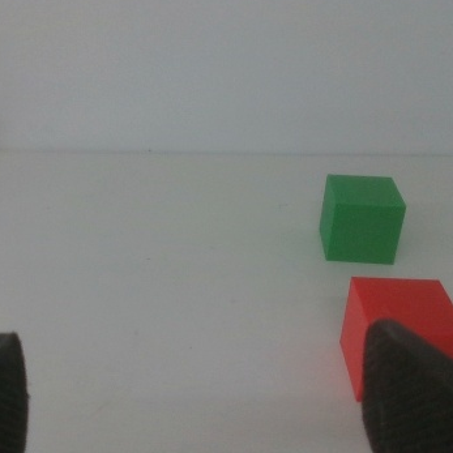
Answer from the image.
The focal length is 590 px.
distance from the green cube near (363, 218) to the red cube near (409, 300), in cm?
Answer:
12.8
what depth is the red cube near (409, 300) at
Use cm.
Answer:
32.4
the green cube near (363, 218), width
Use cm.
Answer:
6.0
